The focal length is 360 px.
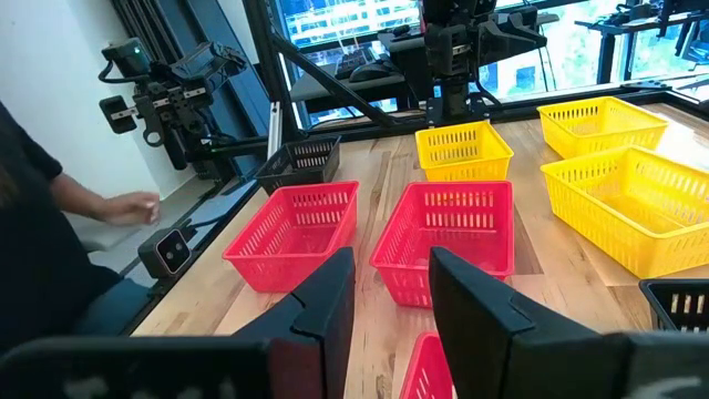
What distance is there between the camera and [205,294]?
1.289ft

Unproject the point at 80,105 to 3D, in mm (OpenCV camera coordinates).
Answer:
(-1533, -521, 1957)

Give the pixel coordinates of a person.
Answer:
(44, 233)

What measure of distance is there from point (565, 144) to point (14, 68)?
7.661 feet

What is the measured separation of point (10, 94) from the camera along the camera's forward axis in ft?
5.526

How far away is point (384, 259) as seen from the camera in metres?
0.333

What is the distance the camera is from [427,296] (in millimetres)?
312

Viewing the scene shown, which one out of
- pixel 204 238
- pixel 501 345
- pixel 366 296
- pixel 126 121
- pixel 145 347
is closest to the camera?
pixel 145 347

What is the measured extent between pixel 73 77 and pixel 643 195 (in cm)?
250.3

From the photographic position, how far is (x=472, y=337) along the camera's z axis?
74 mm

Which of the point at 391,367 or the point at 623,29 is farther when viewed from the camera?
the point at 623,29

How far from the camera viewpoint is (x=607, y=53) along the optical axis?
2714 millimetres

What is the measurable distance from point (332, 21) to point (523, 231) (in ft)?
10.082

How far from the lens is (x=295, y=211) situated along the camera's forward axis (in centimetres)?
48.6

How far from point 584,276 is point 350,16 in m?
3.086

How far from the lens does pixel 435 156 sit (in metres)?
0.599

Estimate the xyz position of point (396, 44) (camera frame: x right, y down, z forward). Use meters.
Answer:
(0.105, -0.435, 1.001)

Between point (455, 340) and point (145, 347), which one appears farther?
point (455, 340)
